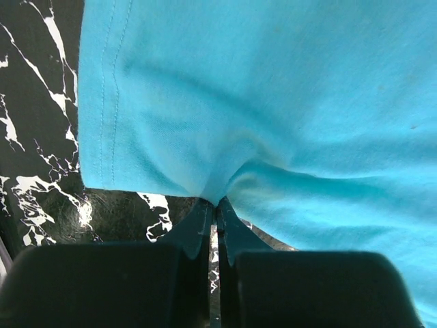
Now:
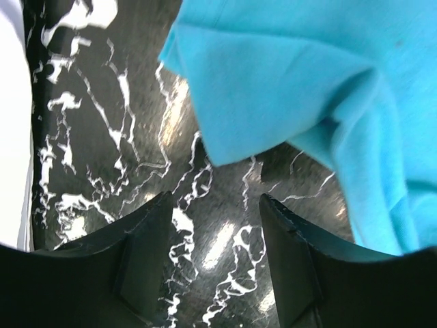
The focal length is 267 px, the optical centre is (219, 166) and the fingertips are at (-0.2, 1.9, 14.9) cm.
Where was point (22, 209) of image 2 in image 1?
out of view
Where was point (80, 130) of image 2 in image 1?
[15, 95]
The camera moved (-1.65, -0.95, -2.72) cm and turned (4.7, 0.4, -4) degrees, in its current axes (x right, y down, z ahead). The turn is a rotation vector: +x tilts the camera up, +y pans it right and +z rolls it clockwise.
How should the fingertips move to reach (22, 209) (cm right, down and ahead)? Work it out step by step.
Match in image 1: out of view, so can't triangulate
Depth by eye ≈ 19.5 cm
Right of the camera ≈ -14.6 cm
Down from the camera ≈ 3.2 cm
From the fingertips = (right, down, depth) − fingertips = (-14.6, 3.2, 19.5) − (-0.2, 1.9, 14.9) = (-14.4, 1.3, 4.6) cm
Would closing now pinch that exact spot? no
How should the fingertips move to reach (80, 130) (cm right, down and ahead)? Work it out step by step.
Match in image 1: (15, 95)
Lens distortion: small
Corrected for the turn = (15, 95) rotated by (-4.7, -0.4, 4) degrees = (21, 104)
Shift in x = 21 − 80 = -59 px
Pixels from centre = 21 − 219 = -198 px
Depth = (focal length × move right − pixels from centre × move ahead) / shift = (267 × (-1.65) − (-198) × (-2.72)) / (-59) = (-440.55 − 538.56) / (-59) = -979.11 / (-59) = 16.6 cm
Right of the camera = (x − centre x) × depth / focal length = (80 − 219) × 16.6 / 267 = -8.6 cm
Down from the camera = (y − centre y) × depth / focal length = (130 − 166) × 16.6 / 267 = -2.2 cm
From the fingertips = (right, down, depth) − fingertips = (-8.6, -2.2, 16.6) − (-0.2, 1.9, 14.9) = (-8.4, -4.1, 1.7) cm
Would closing now pinch that exact spot? no
